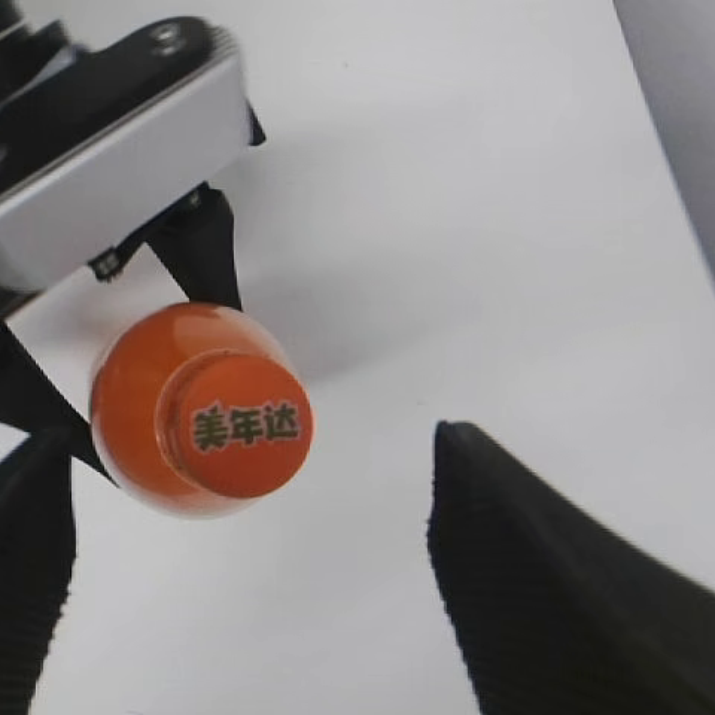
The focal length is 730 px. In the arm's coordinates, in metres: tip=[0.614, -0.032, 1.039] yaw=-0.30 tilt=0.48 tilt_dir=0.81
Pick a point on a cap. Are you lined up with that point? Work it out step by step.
Cap: at (234, 425)
Spot straight below the gripper: (226, 457)
Offset right in the picture ~ 0.001 m
Offset up in the picture ~ 0.006 m
Picture right, in the arm's axes = (cos(yaw), sin(yaw)) = (cos(-0.30), sin(-0.30)) = (0.955, -0.296)
Picture up, in the arm's axes = (-sin(yaw), cos(yaw)) = (0.296, 0.955)
Move = offset right * picture right + offset up * picture up = 0.001 * (0.955, -0.296) + 0.006 * (0.296, 0.955) = (0.003, 0.005) m
Goal = tip + move = (0.614, -0.032) + (0.003, 0.005) = (0.617, -0.027) m
Length of the move = sqrt(0.003**2 + 0.005**2) = 0.006 m
Lined up (within 0.02 m)? 0.006 < 0.02, so yes
